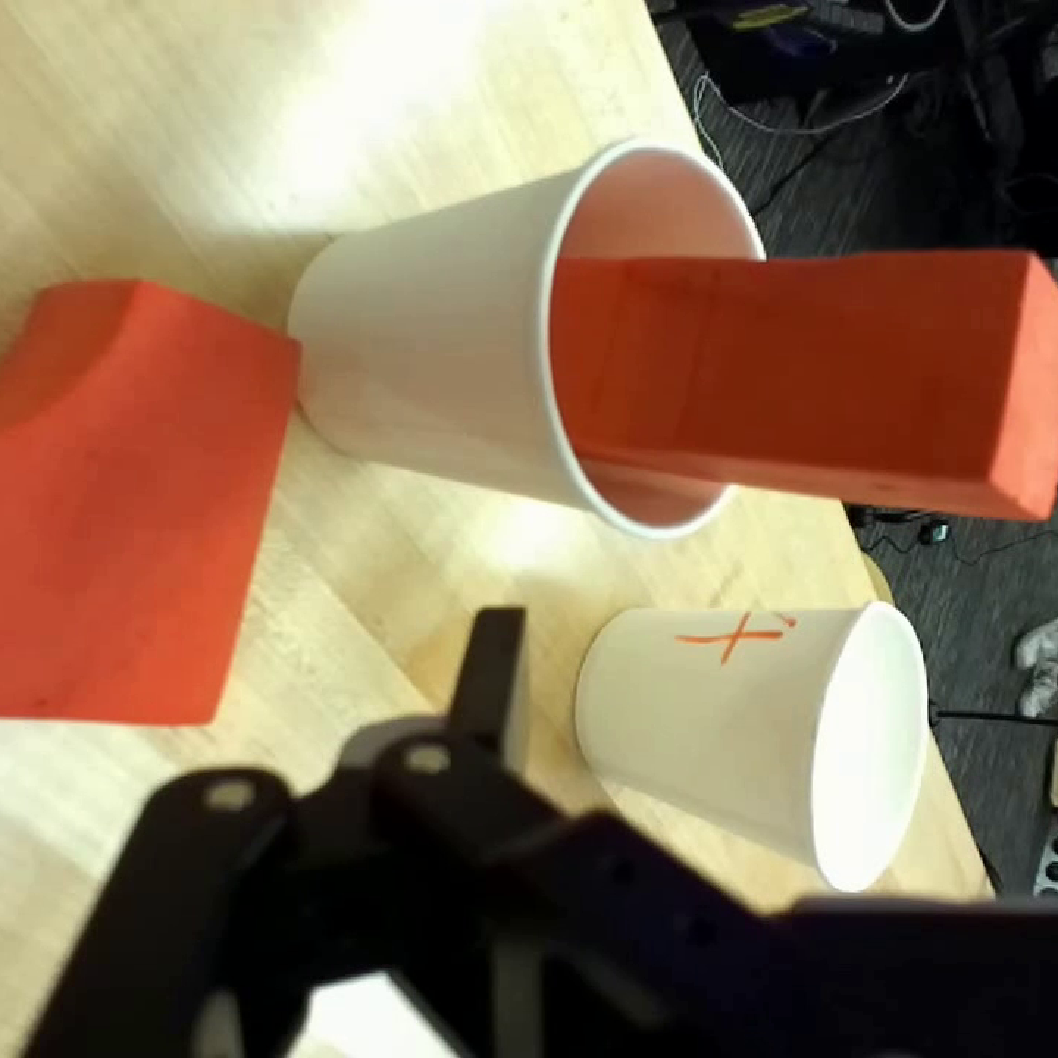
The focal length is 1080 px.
Taking its longest dimension, the white paper cup at column 748, row 710 measures about 10.9 cm.
To grasp the white paper cup at column 748, row 710, the gripper must open about 6.7 cm.
